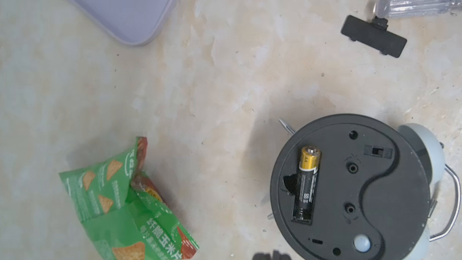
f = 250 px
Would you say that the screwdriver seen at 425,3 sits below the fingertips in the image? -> no
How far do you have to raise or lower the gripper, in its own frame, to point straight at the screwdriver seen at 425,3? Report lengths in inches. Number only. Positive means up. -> 2.8
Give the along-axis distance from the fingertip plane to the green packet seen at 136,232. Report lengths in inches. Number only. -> 3.4
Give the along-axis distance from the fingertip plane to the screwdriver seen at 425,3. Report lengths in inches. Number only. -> 6.4
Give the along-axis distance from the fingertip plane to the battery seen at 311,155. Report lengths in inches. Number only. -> 3.5
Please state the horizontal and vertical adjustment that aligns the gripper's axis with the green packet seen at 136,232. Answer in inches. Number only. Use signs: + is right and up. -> (-4.3, -3.6)
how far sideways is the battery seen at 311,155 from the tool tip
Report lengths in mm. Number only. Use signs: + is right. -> 35
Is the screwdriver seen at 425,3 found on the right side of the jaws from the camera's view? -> yes
